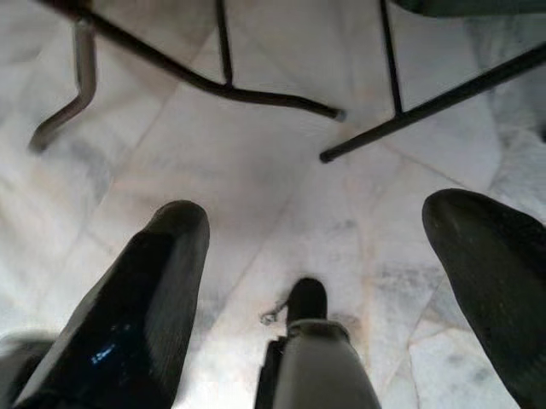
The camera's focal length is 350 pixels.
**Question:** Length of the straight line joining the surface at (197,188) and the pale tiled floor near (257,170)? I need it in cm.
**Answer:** ~12.0 cm.

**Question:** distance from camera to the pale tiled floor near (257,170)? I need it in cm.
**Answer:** ~67.0 cm.

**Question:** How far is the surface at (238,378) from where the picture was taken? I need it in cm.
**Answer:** ~62.3 cm.

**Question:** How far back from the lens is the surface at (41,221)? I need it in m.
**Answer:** ~0.683 m.

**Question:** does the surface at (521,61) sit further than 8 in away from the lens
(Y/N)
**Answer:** Y.

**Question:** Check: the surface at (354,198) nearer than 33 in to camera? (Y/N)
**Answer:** Y.

